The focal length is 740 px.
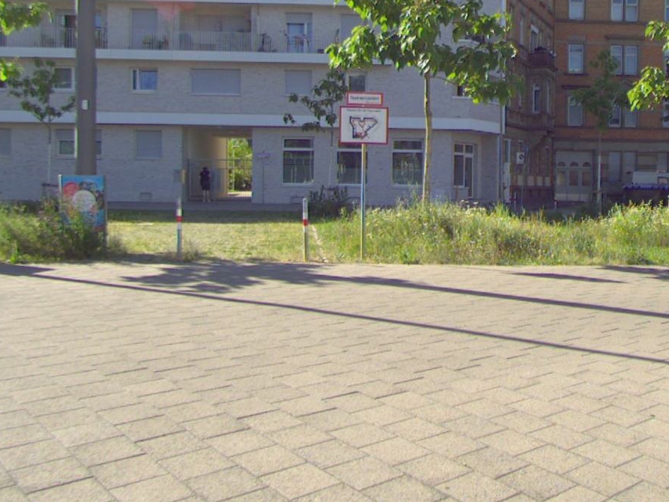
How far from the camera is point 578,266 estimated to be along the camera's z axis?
11.1 m

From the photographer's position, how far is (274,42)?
36.7 metres

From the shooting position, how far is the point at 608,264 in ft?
37.8

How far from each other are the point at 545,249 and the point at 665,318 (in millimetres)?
5654

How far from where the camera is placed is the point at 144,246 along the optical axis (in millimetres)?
13630

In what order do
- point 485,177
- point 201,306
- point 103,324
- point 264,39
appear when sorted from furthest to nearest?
1. point 485,177
2. point 264,39
3. point 201,306
4. point 103,324

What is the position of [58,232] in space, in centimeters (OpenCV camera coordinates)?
(-418, -29, 1200)

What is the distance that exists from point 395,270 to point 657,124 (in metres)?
46.6

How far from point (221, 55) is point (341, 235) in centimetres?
2387

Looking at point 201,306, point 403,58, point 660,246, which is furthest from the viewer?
point 660,246

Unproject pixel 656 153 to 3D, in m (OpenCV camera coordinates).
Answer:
(23.13, -6.69, 50.75)

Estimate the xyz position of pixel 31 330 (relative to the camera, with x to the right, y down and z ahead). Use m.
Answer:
(-2.54, 0.63, 6.76)

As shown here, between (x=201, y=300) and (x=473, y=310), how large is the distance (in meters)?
2.86

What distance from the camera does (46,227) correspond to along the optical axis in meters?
12.1

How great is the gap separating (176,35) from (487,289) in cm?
3144

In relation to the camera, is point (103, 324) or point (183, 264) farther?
point (183, 264)

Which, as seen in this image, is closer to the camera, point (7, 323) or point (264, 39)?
point (7, 323)

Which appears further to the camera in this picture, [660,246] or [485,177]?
[485,177]

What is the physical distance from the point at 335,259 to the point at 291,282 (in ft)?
8.14

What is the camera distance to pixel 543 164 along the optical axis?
4848 centimetres

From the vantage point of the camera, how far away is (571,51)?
5058cm

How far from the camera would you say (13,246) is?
37.8 ft

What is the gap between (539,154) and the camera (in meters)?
47.5
